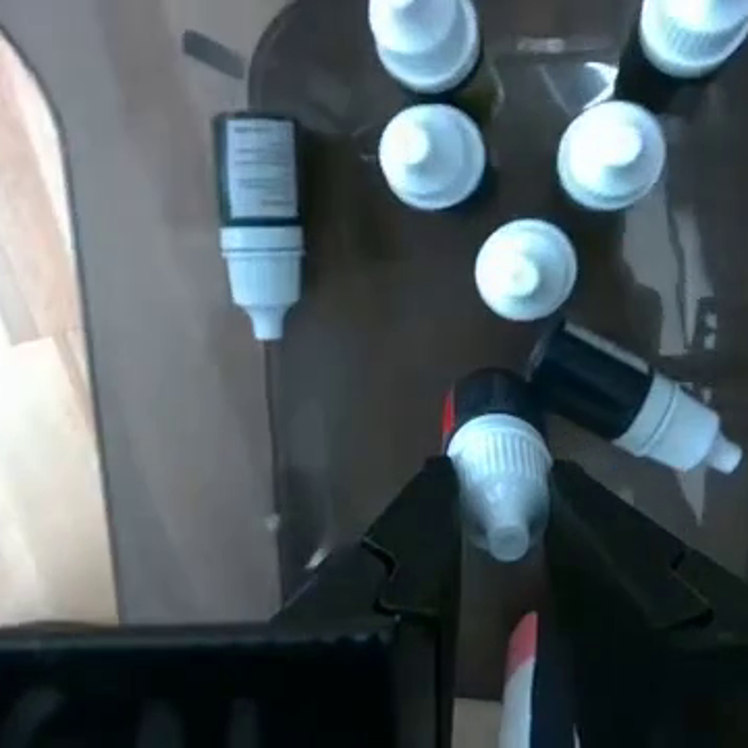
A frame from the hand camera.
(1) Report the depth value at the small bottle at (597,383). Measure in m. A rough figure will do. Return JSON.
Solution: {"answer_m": 0.14}
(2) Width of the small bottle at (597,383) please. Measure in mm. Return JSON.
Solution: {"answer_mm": 16}
